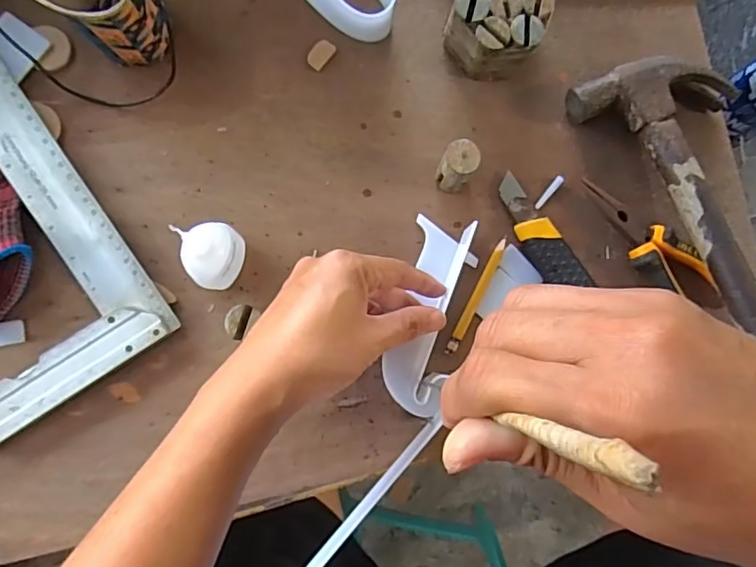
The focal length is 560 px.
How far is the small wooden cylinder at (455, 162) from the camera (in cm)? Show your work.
Edge pixels: (470, 140), (444, 191)
Physical size: about 4.3 cm
Size in the image = sqrt((470 - 444)^2 + (191 - 140)^2) = 57 px
Depth = focal length * physical size / size in the image = 560 * 4.3 / 57 = 42.2 cm
